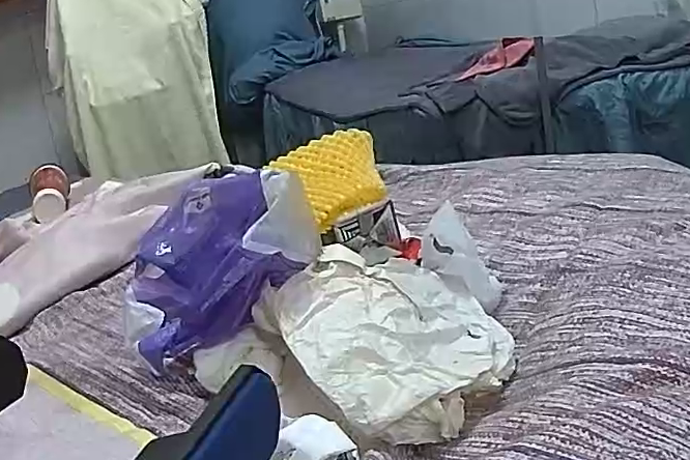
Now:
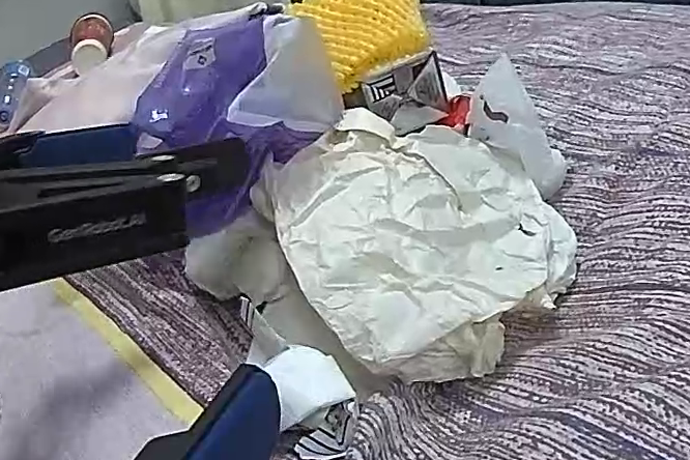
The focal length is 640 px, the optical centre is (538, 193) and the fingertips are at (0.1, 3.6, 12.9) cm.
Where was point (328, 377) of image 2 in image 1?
[333, 435]
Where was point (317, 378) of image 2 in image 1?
[324, 435]
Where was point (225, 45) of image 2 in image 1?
[221, 193]
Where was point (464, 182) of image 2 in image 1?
[422, 301]
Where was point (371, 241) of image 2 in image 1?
[358, 339]
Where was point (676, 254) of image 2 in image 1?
[591, 339]
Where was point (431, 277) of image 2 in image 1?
[406, 364]
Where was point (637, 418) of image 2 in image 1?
[569, 442]
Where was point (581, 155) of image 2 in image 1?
[513, 279]
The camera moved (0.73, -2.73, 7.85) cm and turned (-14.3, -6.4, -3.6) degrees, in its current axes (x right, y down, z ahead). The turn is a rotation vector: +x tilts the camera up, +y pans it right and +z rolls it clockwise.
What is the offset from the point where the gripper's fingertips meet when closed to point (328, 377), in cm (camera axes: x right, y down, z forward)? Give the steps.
Same point in image 1: (333, 435)
Lens distortion: too large to triangulate
Estimated depth: about 19.5 cm
Right of the camera: about -6.9 cm
Down from the camera: about 6.0 cm
From the fingertips = (right, down, depth) - fingertips = (-6.9, 6.0, 19.5) - (0.1, 3.6, 12.9) = (-7.0, 2.4, 6.6) cm
Between the fingers? no
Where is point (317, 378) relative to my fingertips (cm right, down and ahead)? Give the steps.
Same point in image 1: (324, 435)
Lens distortion: too large to triangulate
Estimated depth: about 19.2 cm
Right of the camera: about -7.2 cm
Down from the camera: about 6.0 cm
From the fingertips = (right, down, depth) - fingertips = (-7.2, 6.0, 19.2) - (0.1, 3.6, 12.9) = (-7.3, 2.4, 6.3) cm
Between the fingers? no
